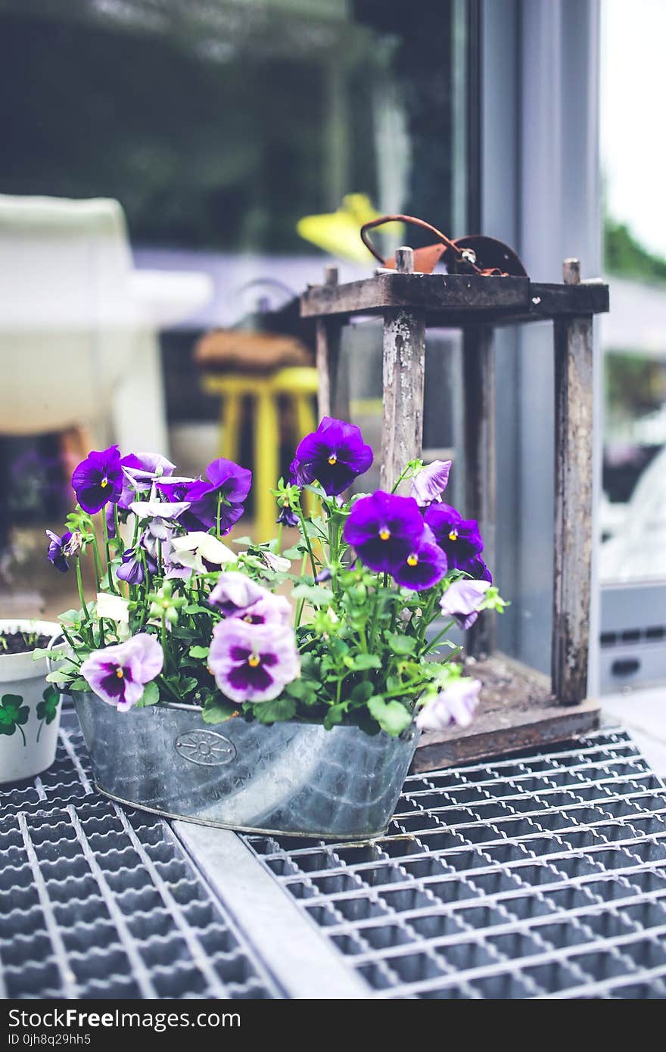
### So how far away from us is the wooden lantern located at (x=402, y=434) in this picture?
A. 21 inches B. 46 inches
B

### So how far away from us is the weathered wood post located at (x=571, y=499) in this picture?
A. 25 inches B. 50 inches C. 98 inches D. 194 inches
B

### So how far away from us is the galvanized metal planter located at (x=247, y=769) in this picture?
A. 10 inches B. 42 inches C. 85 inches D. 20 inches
B

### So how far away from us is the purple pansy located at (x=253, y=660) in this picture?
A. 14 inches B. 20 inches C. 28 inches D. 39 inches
D

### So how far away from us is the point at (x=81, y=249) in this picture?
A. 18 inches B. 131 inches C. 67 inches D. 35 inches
C

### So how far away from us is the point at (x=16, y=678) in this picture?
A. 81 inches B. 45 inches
B

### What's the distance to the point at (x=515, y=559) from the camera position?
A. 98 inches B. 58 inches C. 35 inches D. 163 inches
B

